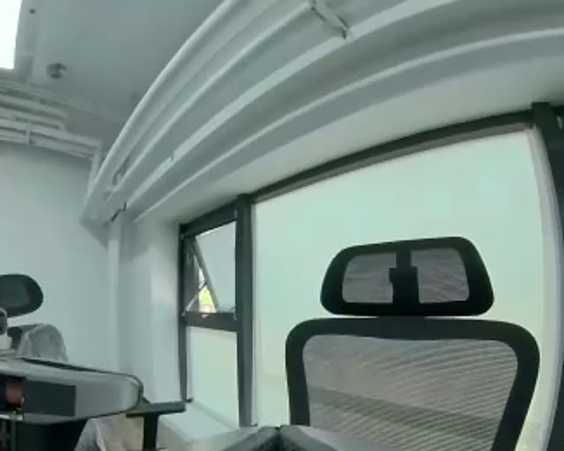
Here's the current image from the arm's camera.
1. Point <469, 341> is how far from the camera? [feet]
1.3 feet
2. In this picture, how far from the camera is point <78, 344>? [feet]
7.1 feet
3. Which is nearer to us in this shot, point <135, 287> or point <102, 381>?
Point <102, 381>
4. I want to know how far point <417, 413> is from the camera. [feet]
1.2 feet
